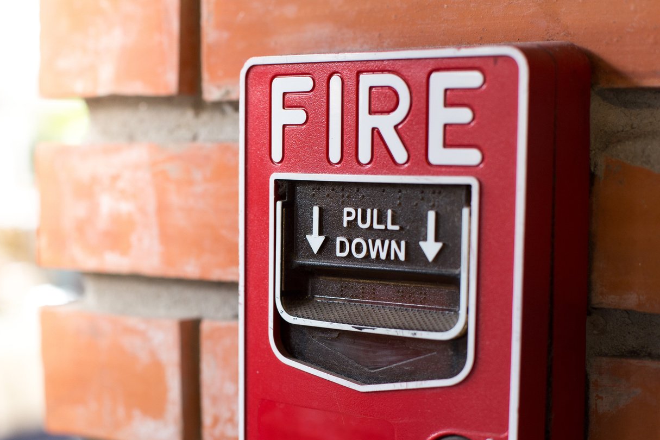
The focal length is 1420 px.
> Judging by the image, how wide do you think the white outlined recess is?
Approximately 5.2 centimeters.
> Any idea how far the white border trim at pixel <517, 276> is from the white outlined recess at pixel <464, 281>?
Approximately 1.3 centimeters.
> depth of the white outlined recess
Approximately 34.4 centimeters.
